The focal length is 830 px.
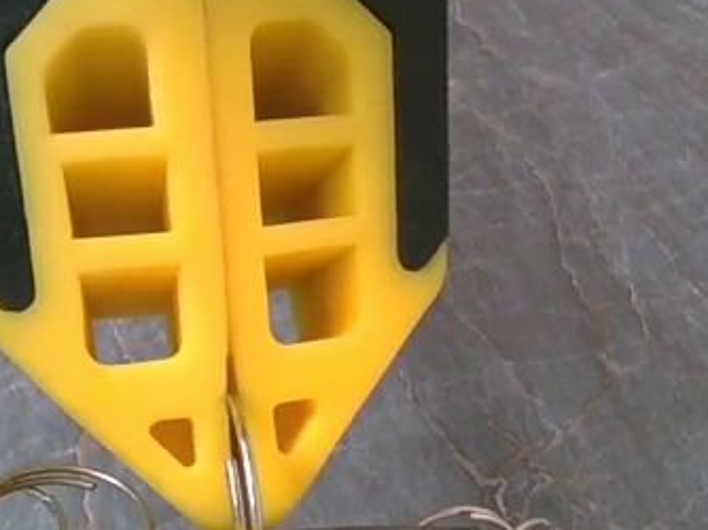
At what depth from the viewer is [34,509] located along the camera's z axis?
0.24 meters

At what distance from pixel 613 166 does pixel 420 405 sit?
0.15 metres

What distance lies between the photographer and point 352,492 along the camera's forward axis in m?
0.26

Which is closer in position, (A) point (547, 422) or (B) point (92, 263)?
(B) point (92, 263)

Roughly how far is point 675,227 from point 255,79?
29.4 centimetres

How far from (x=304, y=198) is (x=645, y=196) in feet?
0.95

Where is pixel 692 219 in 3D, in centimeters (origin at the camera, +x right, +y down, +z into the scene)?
(13.6, -1.9, 35.4)

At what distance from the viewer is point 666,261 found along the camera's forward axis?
1.108 feet

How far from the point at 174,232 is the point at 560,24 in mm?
382

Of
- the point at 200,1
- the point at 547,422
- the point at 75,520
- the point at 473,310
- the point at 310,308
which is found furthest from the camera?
the point at 473,310

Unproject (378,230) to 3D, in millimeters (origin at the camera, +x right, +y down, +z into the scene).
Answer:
(2, -4, 92)

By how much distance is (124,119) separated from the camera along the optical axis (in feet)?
0.31

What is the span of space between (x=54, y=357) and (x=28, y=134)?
2.3 centimetres

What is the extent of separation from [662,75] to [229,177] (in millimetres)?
372

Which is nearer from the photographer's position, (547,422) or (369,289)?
(369,289)

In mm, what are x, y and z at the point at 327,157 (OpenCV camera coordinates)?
(-3, -12, 91)

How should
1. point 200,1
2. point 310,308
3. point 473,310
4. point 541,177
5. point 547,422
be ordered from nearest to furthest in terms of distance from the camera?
point 200,1 → point 310,308 → point 547,422 → point 473,310 → point 541,177

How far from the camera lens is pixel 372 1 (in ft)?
0.29

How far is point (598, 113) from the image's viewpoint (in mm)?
388

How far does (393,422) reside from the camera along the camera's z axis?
0.905 ft

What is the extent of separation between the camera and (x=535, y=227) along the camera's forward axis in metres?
0.34

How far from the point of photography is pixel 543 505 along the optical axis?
0.872 ft

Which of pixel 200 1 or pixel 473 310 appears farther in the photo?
pixel 473 310
